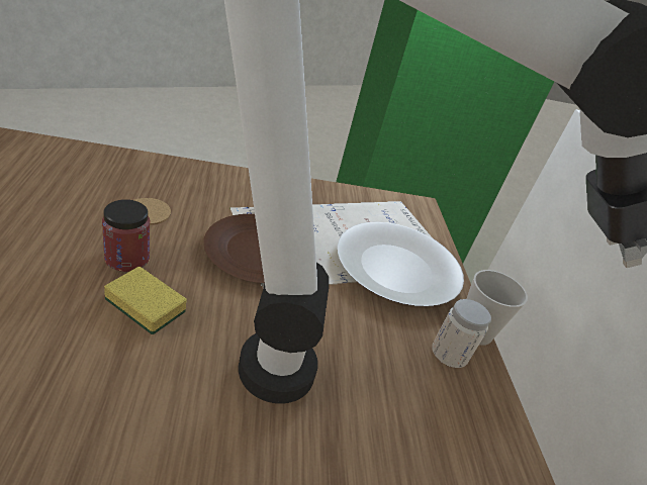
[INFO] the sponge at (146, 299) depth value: 75.5cm
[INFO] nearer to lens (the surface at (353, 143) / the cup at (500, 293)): the cup at (500, 293)
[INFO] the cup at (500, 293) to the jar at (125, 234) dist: 65.0cm
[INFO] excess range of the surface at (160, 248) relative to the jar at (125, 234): 12.1cm
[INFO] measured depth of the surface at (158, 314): 73.7cm
